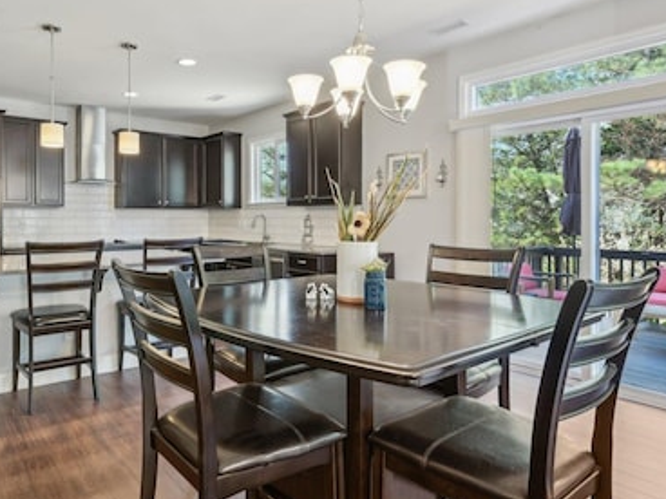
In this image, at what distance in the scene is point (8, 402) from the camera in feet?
9.79

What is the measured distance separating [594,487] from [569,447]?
0.12 meters

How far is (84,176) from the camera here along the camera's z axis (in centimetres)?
556

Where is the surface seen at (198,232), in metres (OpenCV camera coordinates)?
(-2.01, -0.26, 7.09)

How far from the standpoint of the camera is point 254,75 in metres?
4.71

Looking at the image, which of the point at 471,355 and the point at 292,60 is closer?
the point at 471,355

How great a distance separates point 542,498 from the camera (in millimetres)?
1237

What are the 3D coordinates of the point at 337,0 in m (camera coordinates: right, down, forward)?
(0.01, -1.61, 3.17)

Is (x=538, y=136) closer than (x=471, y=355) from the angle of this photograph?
No

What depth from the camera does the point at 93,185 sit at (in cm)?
594

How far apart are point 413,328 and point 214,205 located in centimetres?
537

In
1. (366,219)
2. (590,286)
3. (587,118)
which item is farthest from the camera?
(587,118)

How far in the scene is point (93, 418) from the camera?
112 inches

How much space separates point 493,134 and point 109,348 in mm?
3422

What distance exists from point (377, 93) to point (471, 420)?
3825mm

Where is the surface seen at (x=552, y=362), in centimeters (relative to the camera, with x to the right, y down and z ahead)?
(47, 24, 122)

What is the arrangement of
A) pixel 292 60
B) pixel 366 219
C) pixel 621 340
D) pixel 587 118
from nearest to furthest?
pixel 621 340 → pixel 366 219 → pixel 587 118 → pixel 292 60

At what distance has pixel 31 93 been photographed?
499 cm

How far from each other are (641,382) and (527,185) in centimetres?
150

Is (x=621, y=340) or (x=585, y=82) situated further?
(x=585, y=82)

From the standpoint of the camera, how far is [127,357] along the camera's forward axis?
12.6 ft

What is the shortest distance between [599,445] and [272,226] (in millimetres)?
4843

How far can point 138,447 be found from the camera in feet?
8.29
